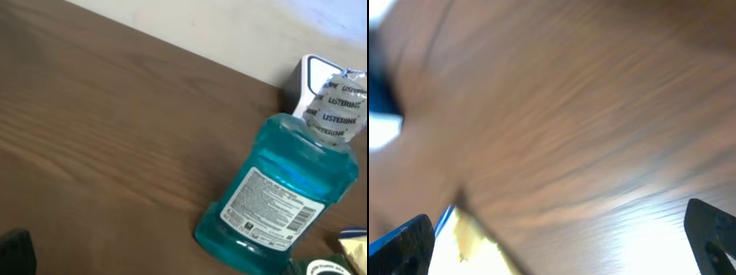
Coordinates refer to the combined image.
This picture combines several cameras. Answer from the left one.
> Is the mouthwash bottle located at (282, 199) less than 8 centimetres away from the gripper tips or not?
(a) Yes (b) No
b
